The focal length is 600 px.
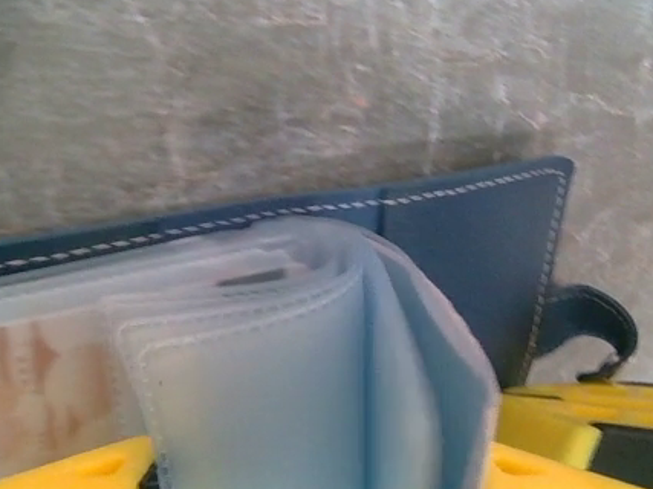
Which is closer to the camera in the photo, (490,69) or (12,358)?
(12,358)

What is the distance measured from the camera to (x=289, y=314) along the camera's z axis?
0.311ft

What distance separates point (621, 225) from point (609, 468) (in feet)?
0.27

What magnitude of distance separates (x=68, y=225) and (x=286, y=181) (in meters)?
0.04

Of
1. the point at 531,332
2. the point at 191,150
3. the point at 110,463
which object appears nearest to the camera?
the point at 110,463

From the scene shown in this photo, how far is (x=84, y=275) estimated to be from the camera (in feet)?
0.30

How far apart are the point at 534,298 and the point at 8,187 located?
0.410 ft

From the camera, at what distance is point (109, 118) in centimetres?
9.0

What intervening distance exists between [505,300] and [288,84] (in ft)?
0.26

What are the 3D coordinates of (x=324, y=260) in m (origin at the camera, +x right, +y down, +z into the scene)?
(0.000, 0.003, 0.105)

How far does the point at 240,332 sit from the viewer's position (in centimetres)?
9.2

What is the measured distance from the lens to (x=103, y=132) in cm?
9.0

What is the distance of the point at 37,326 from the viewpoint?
0.09 meters

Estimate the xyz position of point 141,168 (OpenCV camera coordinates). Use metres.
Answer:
(-0.030, -0.012, 0.095)

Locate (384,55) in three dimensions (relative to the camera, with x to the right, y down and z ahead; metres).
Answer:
(0.011, -0.036, 0.116)

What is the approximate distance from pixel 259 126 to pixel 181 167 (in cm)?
1.6

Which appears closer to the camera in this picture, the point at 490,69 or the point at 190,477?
the point at 190,477

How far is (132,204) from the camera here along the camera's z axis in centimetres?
9.6

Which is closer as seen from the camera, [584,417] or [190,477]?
[190,477]

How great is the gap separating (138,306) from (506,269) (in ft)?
0.29

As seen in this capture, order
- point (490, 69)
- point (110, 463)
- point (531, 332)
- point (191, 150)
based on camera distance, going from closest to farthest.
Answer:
point (110, 463) < point (191, 150) < point (490, 69) < point (531, 332)

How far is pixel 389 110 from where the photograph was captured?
12.0 cm

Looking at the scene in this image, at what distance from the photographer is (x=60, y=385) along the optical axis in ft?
0.30
